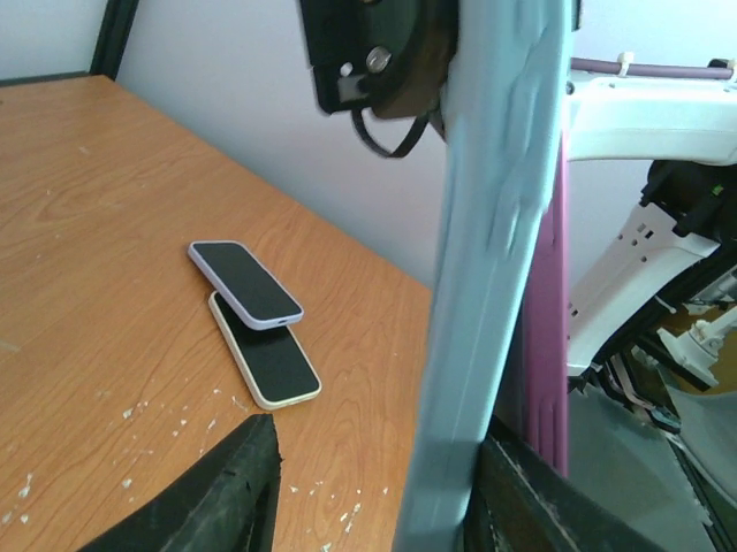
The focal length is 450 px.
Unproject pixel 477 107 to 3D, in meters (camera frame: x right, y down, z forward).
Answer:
(0.016, -0.024, 0.063)

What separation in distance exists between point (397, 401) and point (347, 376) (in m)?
0.072

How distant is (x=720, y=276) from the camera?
68.9 cm

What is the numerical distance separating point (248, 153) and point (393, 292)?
353 millimetres

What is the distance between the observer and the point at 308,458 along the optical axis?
418 mm

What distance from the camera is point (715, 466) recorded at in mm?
975

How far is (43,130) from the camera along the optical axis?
0.544 m

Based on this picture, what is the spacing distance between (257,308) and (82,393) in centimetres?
17.9

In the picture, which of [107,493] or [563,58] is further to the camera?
[107,493]

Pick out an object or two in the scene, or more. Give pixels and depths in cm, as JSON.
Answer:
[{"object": "pink strip", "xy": [551, 311], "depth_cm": 7.9}, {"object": "case", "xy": [495, 265], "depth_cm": 6.4}]

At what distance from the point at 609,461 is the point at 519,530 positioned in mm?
800

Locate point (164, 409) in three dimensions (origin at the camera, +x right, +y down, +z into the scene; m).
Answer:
(-0.168, 0.111, 0.375)

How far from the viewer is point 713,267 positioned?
27.53 inches

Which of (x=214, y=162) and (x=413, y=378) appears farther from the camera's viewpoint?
(x=214, y=162)

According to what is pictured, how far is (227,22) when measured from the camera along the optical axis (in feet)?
2.298

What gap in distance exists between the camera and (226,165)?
2.395 feet

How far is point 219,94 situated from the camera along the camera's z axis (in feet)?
2.466

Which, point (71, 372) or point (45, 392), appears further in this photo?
point (71, 372)
